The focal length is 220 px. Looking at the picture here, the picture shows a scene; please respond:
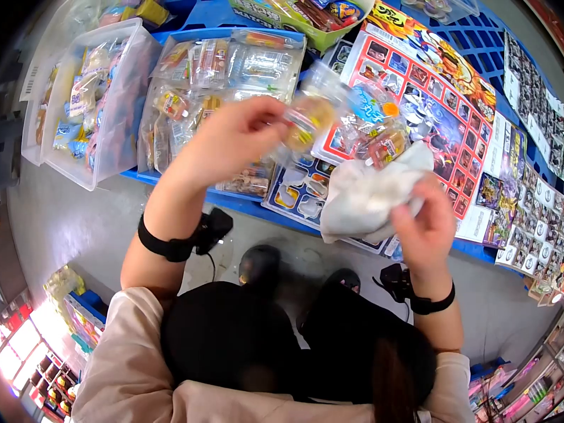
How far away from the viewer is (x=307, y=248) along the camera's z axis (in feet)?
1.831

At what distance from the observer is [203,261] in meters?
0.626

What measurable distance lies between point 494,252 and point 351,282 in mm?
452

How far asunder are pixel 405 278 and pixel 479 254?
0.379 metres

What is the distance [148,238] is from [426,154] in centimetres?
40.3

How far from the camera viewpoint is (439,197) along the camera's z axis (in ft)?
0.502

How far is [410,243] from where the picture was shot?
17.1cm

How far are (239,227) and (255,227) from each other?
0.155 ft

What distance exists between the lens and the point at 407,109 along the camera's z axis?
279 mm

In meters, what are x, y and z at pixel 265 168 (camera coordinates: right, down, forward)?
(-0.027, -0.068, 0.341)

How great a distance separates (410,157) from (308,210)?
197 millimetres

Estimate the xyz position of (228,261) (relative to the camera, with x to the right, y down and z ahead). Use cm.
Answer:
(-15.3, 14.0, 59.2)

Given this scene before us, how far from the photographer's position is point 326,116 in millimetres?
190

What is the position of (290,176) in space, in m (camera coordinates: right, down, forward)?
(0.014, -0.059, 0.363)

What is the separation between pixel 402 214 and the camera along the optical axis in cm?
16.8

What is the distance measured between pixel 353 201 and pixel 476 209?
0.401 meters

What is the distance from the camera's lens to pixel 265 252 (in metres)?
0.508

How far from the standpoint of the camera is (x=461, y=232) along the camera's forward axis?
1.232 ft
